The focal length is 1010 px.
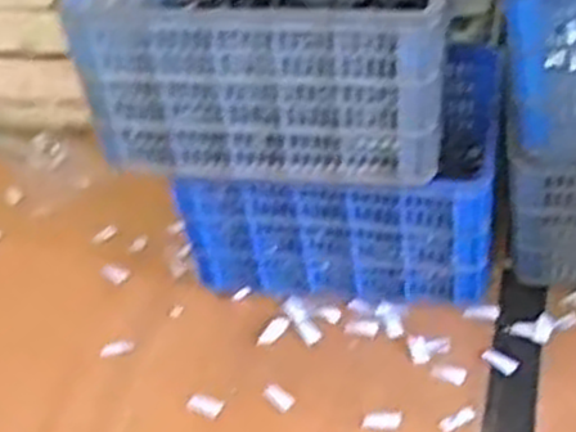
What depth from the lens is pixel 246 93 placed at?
49.83 inches

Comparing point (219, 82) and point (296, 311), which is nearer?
point (219, 82)

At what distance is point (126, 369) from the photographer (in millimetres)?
1471

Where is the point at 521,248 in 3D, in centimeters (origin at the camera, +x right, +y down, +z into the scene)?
(33.5, 4.7, 143.5)

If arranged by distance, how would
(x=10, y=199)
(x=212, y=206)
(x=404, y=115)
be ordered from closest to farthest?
(x=404, y=115) → (x=212, y=206) → (x=10, y=199)

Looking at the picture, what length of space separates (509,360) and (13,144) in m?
0.944

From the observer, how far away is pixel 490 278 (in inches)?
55.76

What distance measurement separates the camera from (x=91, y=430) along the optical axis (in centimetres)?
141.5

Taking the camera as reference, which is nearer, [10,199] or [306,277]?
[306,277]

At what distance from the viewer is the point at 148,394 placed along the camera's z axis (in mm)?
1439

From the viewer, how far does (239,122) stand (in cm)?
129.4

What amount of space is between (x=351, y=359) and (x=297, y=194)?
0.822 feet

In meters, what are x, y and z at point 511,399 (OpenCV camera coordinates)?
(0.302, 0.249, 1.355)

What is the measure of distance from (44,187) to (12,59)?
0.731 ft

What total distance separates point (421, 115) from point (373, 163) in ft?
0.311

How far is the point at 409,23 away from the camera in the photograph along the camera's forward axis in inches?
46.18

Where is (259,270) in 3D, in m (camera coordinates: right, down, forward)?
(-0.042, 0.080, 1.500)

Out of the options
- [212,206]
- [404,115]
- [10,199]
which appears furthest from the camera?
[10,199]

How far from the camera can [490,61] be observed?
1.509 meters

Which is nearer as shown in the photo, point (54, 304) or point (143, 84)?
point (143, 84)

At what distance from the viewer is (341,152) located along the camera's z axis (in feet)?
4.265

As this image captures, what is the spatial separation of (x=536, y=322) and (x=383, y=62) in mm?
465

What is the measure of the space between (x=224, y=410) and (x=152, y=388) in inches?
4.30
